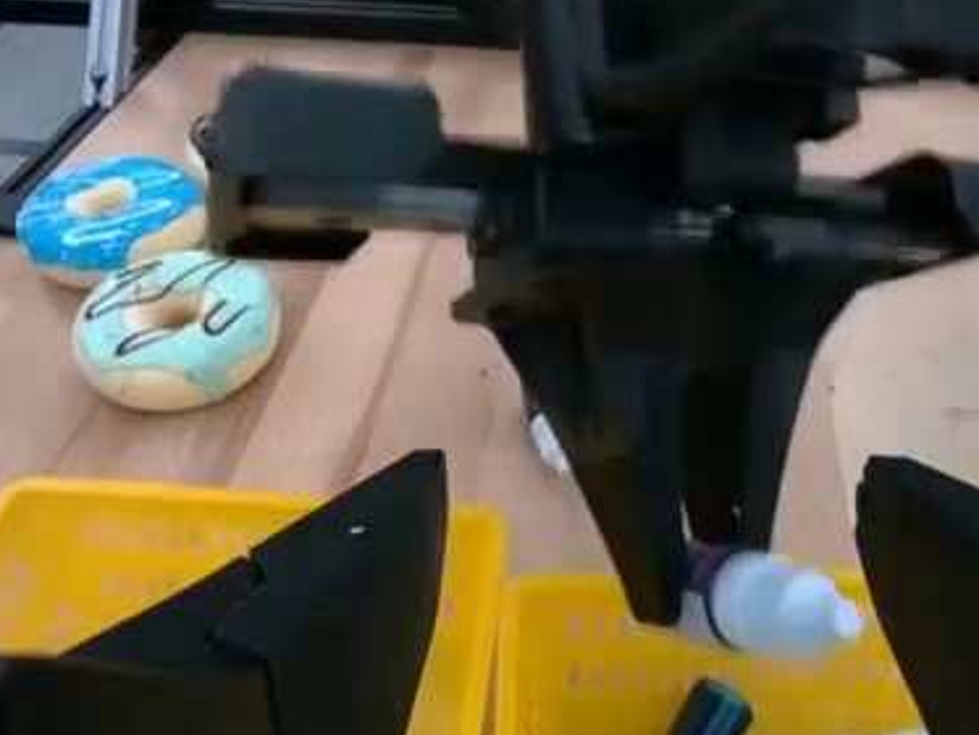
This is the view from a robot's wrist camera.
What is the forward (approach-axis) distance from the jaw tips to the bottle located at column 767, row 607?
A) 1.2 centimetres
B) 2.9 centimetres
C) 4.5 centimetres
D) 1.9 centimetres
B) 2.9 centimetres
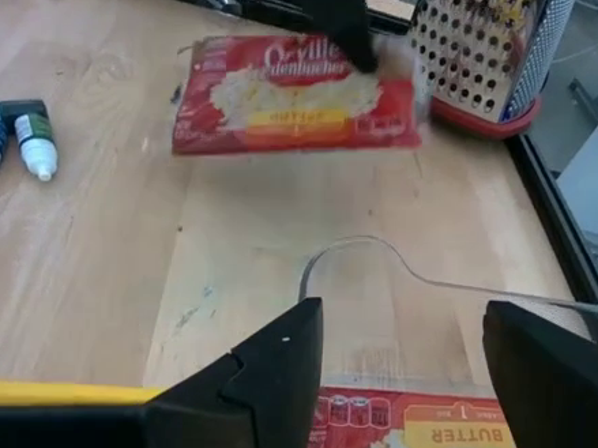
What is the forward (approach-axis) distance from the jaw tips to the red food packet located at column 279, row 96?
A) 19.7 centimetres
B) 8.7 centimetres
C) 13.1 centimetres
A) 19.7 centimetres
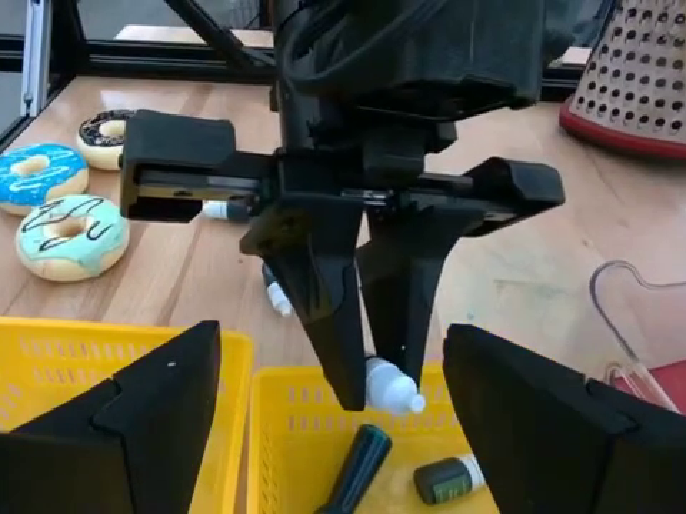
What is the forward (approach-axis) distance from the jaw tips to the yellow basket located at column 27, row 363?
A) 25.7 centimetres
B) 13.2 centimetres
B) 13.2 centimetres
